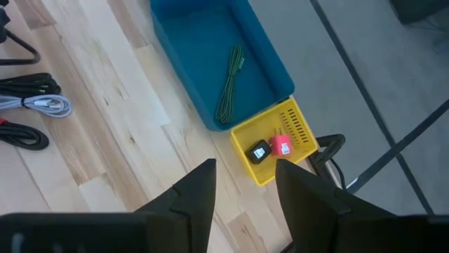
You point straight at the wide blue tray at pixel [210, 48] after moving 0.046 meters left and 0.044 meters up.
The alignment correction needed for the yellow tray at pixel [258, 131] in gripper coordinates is 0.055 meters right and 0.115 meters down.
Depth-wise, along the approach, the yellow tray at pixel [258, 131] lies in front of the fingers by 0.344 meters.
